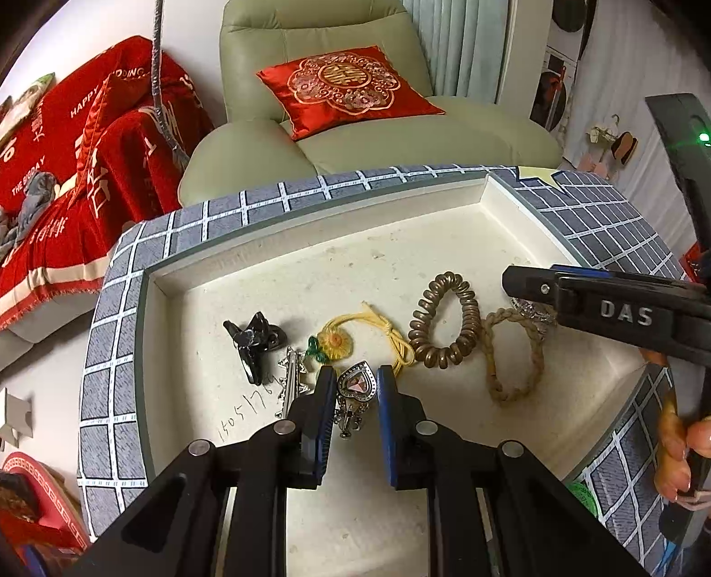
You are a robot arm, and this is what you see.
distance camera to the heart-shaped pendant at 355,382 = 12.8 cm
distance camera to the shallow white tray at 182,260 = 16.2 cm
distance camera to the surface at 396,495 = 10.4 cm
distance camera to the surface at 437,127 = 57.9 cm
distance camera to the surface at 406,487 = 6.2 cm
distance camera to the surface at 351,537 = 9.1 cm
